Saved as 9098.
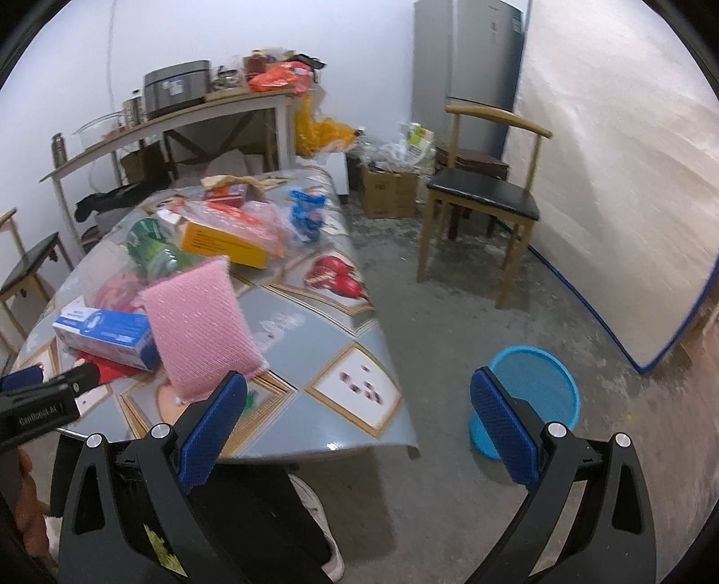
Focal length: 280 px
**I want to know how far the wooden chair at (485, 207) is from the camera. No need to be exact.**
78 cm

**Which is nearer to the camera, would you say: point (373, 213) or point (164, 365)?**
point (164, 365)

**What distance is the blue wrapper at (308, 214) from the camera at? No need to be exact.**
36 cm

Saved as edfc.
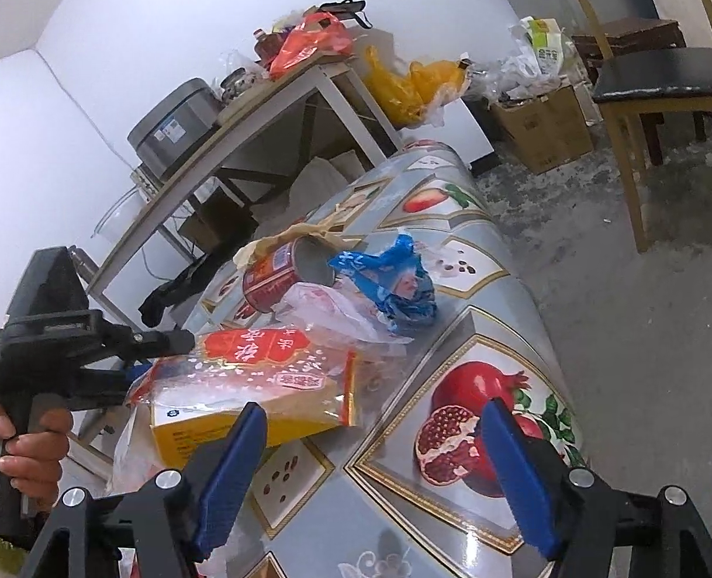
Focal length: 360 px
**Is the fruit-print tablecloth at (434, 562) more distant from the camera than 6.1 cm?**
yes

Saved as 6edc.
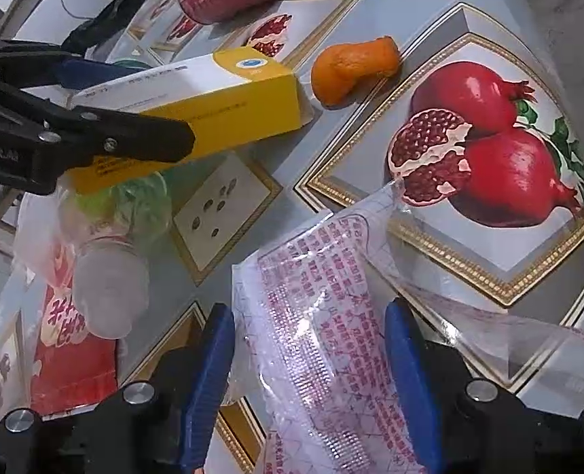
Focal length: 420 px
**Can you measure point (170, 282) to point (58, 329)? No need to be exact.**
14 cm

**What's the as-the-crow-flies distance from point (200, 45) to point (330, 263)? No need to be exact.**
33 cm

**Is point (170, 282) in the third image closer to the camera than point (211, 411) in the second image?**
no

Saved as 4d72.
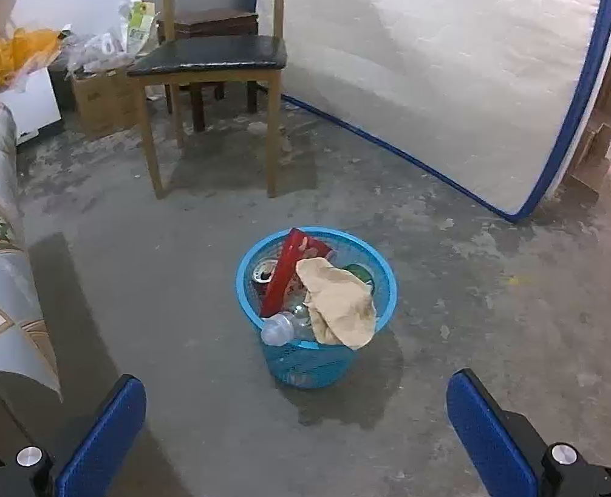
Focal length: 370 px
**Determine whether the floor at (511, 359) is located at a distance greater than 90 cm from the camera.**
no

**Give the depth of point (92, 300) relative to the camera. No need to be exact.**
77 cm

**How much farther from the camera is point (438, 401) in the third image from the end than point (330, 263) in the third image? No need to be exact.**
7 cm

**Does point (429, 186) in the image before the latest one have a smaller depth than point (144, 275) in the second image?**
yes

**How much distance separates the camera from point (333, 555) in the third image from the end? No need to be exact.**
15 cm

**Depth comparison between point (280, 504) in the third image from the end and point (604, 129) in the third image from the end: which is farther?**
point (604, 129) in the third image from the end

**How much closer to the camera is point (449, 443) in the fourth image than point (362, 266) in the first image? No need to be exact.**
60 cm

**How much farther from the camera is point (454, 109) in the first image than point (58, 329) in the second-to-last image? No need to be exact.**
58 cm

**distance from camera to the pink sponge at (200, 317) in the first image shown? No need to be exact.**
21 cm

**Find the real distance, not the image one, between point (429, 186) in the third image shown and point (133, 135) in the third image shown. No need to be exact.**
11 cm

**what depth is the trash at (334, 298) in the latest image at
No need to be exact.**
50 cm

